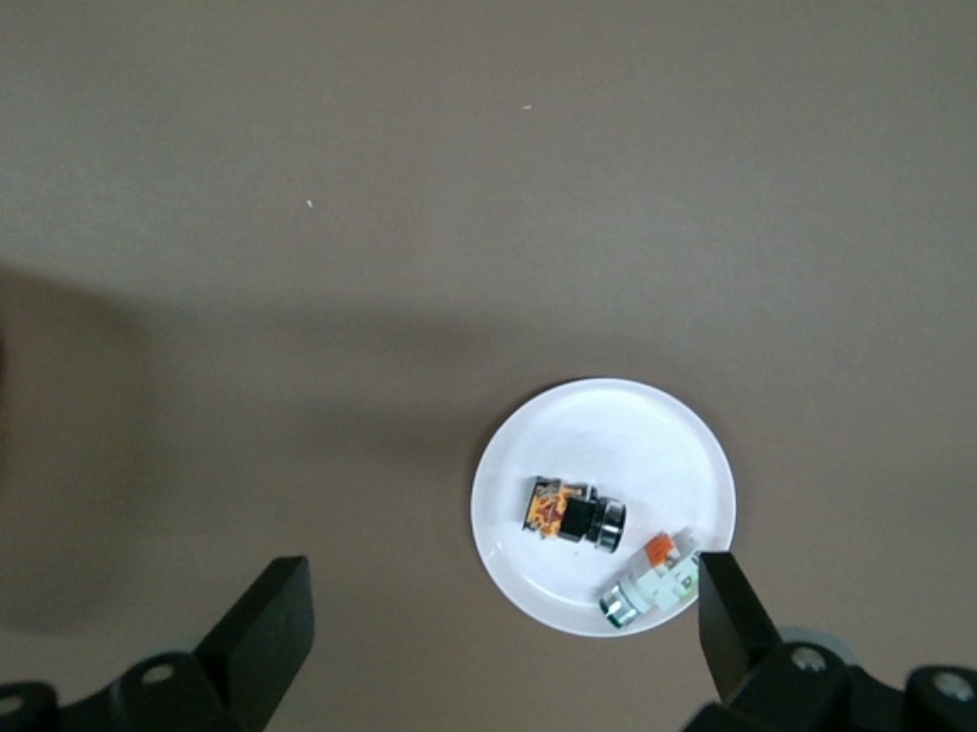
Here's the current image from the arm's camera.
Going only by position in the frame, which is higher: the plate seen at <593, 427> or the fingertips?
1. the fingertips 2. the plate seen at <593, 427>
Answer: 2.
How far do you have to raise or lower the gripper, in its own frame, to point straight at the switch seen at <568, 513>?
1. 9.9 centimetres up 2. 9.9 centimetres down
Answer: 2.
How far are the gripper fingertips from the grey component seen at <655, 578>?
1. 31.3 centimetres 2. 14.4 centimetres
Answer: 1.
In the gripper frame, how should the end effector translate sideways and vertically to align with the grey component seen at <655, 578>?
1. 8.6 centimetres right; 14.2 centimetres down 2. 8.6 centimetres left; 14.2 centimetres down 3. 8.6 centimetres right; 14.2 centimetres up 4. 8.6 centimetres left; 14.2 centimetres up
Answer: 1.
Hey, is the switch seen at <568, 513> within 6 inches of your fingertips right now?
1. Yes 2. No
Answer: 2.
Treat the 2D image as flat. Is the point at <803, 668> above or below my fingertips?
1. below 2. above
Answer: 1.
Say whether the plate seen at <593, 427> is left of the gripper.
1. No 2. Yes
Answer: 1.
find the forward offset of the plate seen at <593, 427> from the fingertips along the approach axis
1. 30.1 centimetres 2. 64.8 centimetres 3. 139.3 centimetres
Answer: 1.
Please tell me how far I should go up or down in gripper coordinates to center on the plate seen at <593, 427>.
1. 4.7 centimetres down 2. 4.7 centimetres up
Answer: 1.
